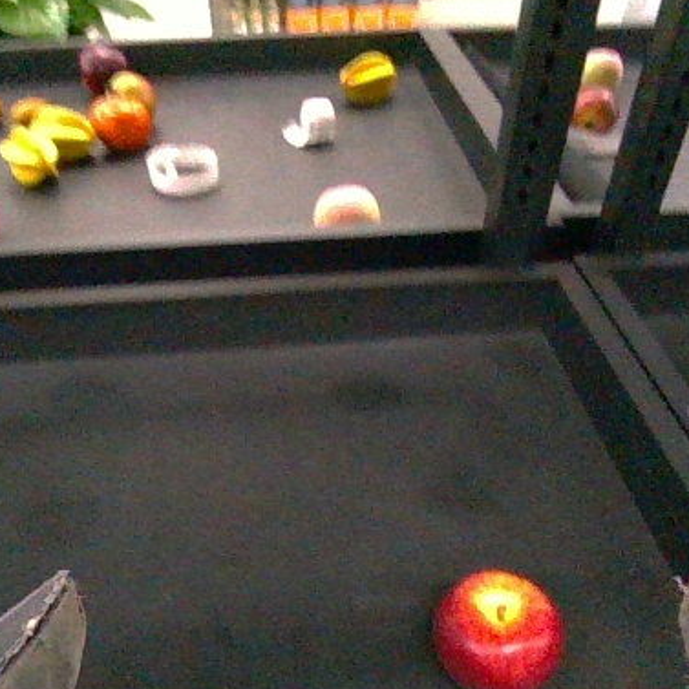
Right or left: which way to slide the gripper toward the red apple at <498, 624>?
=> right
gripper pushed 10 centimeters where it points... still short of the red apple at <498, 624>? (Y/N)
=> Y
